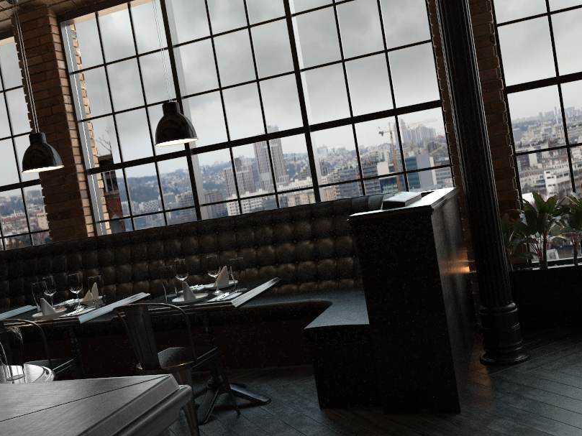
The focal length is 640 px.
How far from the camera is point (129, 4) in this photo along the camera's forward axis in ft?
20.8

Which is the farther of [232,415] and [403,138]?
[403,138]

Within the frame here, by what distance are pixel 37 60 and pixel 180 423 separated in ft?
14.0

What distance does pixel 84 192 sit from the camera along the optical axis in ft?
21.6

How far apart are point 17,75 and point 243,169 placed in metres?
2.82

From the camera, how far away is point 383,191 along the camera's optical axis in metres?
5.71

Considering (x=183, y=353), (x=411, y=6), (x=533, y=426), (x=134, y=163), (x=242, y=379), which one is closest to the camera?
(x=533, y=426)

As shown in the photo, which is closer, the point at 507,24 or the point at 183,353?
the point at 183,353

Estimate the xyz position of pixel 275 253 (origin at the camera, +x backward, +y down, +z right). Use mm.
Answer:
(-5428, 306, -129)

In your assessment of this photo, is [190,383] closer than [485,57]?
Yes

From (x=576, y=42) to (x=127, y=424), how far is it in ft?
17.4

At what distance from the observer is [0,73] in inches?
272

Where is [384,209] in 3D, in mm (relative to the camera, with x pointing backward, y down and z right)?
(-3672, -49, 537)

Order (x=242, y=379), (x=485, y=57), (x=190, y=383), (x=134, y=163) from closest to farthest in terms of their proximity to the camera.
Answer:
(x=190, y=383) → (x=242, y=379) → (x=485, y=57) → (x=134, y=163)

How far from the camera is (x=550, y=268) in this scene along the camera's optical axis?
4.78 m

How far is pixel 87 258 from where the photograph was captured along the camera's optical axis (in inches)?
240

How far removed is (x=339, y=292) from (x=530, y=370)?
4.87 feet

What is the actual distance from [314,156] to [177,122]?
1.96 meters

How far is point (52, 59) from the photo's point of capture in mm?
6466

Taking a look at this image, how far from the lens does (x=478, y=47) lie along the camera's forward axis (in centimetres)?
515

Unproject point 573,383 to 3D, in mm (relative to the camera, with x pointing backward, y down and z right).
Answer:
(-3663, 945, 1614)

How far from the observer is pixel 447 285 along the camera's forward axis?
373 cm

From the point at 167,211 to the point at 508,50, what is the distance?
3.51 meters
